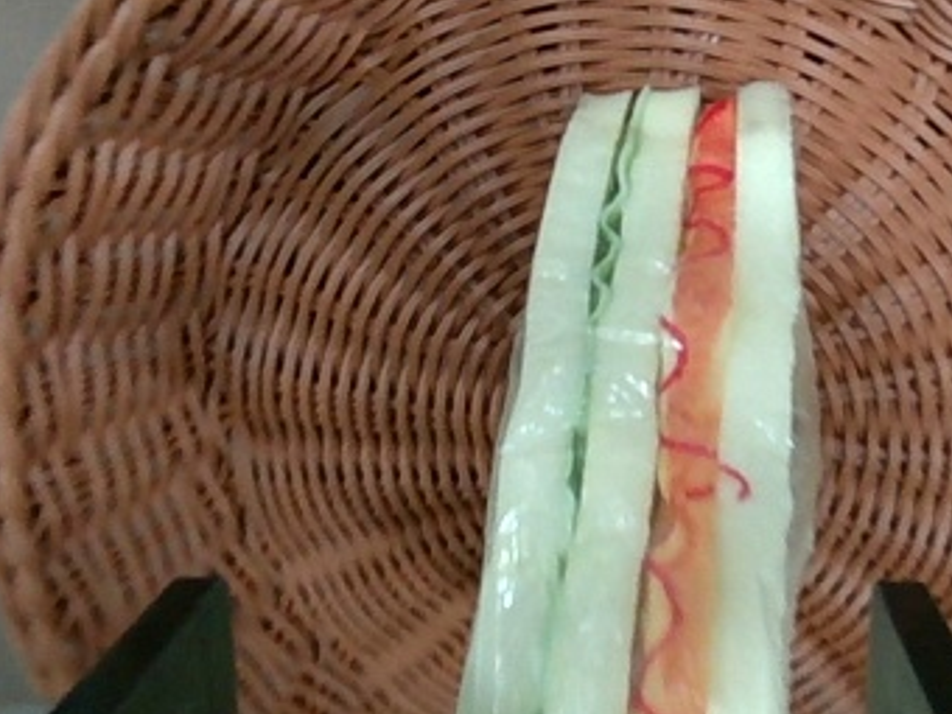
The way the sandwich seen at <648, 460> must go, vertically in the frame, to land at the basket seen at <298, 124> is up.
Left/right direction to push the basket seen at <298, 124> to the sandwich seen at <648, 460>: right.
